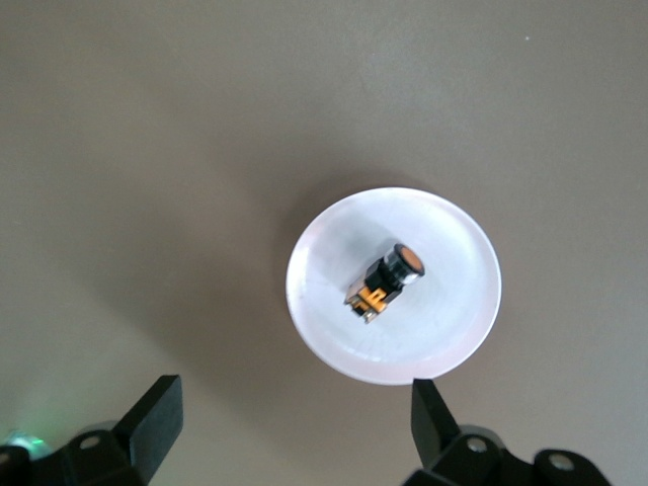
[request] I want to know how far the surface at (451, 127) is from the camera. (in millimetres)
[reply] Maybe 314 mm.
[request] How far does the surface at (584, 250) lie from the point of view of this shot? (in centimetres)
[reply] About 32.8 cm from the camera.
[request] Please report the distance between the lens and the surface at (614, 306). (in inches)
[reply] The depth is 13.3 in.
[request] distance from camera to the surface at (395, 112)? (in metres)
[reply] Roughly 0.317 m.
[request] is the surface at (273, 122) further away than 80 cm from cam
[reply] No
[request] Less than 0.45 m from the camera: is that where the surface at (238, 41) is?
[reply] Yes
